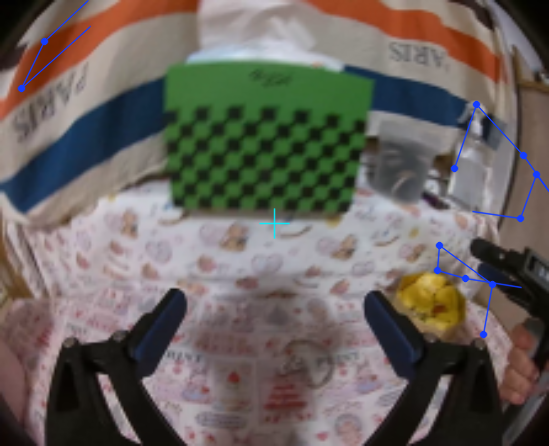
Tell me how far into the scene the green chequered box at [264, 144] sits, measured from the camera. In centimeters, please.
Roughly 15.9 cm from the viewpoint.
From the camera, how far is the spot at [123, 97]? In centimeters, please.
Close to 14.4 cm.
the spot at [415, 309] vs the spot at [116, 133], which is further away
The spot at [415, 309] is further away.
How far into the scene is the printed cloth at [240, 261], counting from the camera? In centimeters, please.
24.1 cm or so.
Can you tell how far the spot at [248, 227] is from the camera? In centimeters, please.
The spot at [248, 227] sits about 22.1 cm away.
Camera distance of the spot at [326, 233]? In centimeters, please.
Roughly 23.2 cm from the viewpoint.
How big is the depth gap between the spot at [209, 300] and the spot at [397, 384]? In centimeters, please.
Looks like 10.5 cm.
